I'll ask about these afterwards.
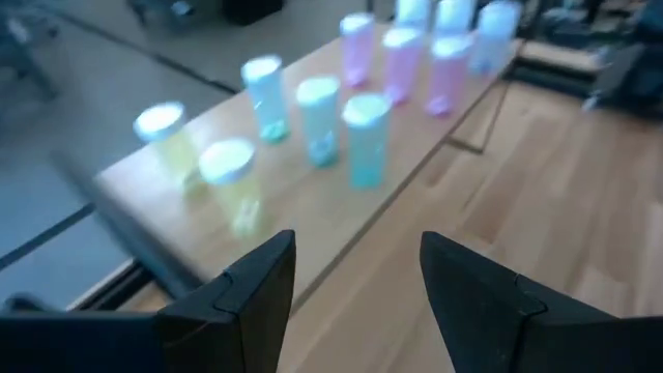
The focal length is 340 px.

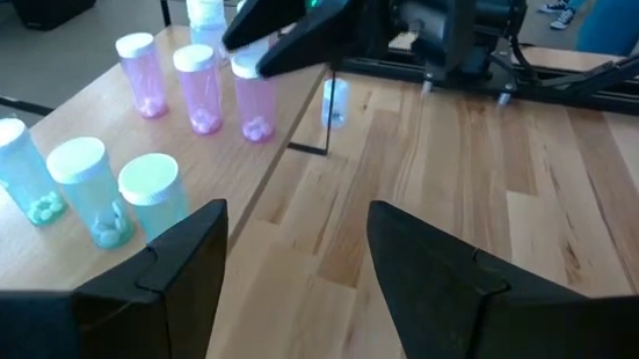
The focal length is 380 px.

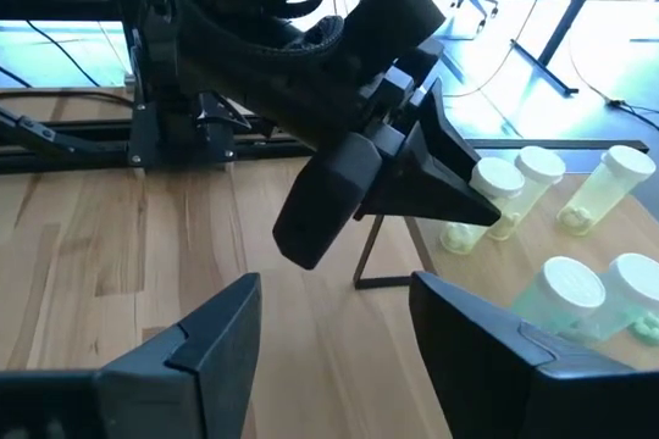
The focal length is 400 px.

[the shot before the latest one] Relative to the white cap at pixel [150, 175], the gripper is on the right.
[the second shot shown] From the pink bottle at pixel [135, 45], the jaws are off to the right as seen in the photo.
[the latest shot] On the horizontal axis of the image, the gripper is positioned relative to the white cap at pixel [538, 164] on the left.
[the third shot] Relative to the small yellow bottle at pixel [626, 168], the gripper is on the left.
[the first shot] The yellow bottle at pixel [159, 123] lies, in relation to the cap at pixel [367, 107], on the left side of it in the image.
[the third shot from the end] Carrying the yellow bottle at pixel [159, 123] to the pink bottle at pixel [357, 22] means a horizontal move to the right in the frame.
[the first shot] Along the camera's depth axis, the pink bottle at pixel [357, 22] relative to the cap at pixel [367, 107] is farther.
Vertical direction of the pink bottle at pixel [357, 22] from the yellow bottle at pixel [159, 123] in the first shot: up
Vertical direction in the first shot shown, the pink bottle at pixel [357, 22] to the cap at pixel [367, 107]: down.
